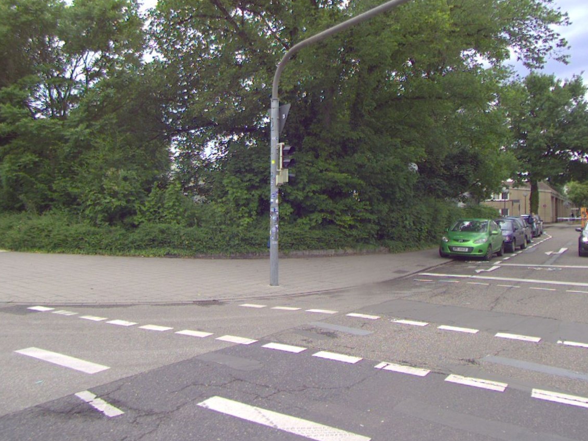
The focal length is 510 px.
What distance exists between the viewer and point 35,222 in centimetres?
1710

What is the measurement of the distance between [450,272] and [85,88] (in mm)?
15084

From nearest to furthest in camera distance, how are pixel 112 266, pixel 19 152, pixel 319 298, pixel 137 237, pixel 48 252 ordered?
pixel 319 298 → pixel 112 266 → pixel 48 252 → pixel 137 237 → pixel 19 152

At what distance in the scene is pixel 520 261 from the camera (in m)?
17.1

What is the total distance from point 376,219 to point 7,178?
15.8m

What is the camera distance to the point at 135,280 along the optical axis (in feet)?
35.9

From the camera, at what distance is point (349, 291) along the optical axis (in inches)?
410

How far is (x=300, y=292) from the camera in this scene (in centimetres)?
1018

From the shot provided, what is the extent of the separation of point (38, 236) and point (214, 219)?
20.3 feet

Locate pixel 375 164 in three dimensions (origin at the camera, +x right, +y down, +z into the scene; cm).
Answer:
(291, -198, 1907)

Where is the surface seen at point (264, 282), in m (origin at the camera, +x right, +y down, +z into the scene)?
(-0.68, 1.33, 11.44)

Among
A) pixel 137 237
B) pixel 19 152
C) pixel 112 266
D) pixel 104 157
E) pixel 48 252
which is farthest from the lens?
pixel 19 152

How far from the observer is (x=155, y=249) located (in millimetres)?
16438

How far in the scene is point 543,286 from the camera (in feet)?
38.0

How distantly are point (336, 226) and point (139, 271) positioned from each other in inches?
357

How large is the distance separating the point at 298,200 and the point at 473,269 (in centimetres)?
708

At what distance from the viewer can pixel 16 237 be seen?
17181 millimetres

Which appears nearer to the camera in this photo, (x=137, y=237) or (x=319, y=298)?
(x=319, y=298)

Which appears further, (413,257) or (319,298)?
(413,257)

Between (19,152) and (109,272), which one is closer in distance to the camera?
(109,272)

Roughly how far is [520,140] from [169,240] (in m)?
66.3

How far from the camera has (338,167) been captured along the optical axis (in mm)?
21241

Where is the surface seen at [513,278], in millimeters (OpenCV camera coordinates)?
(5142, 1318, 12867)
